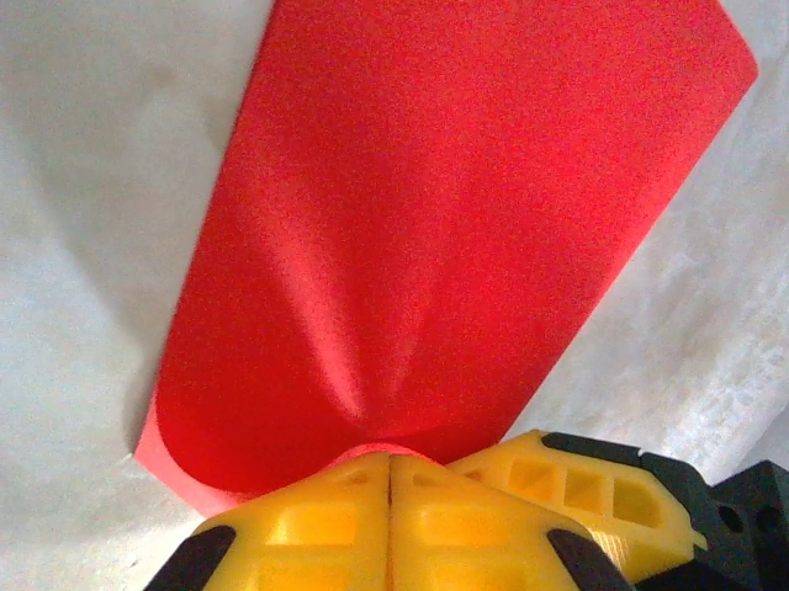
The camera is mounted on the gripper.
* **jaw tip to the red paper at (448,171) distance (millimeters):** 58
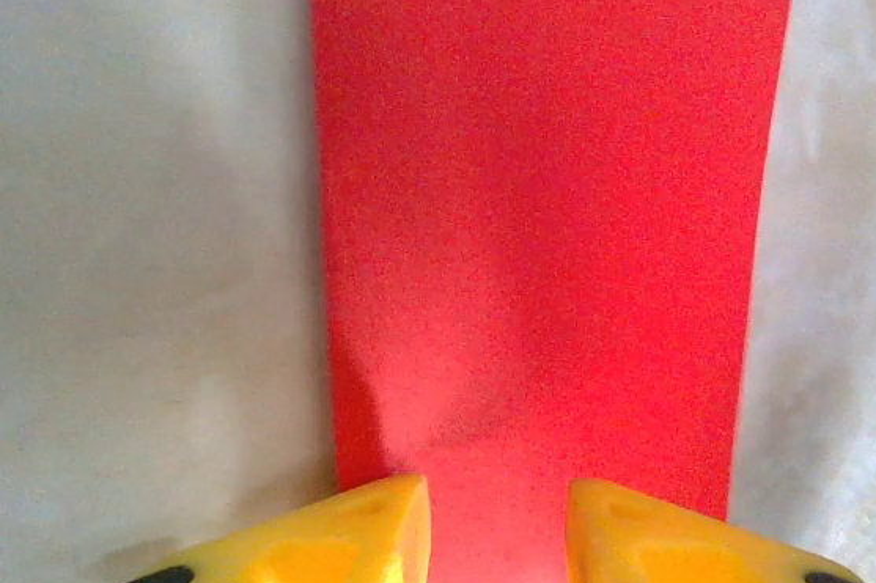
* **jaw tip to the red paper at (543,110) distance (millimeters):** 60
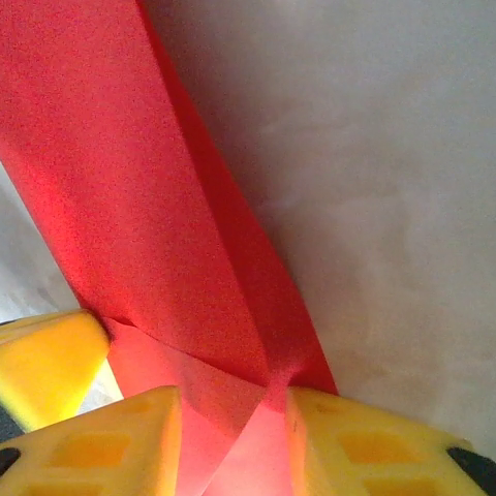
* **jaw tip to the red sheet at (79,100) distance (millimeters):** 79
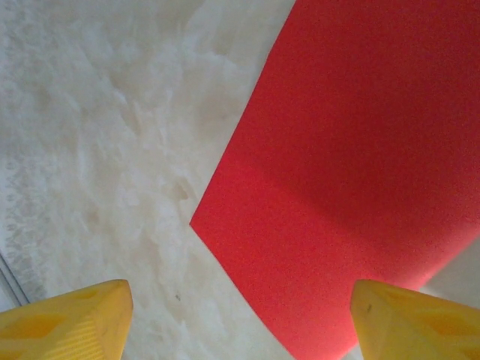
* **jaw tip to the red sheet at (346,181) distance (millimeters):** 57
